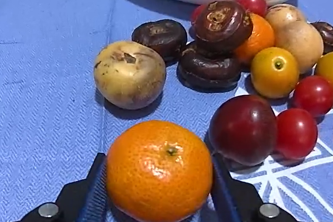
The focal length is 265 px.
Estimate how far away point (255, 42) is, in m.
0.186
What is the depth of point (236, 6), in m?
0.174
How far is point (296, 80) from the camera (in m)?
0.170
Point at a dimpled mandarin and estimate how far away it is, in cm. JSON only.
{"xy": [160, 173], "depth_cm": 9.5}
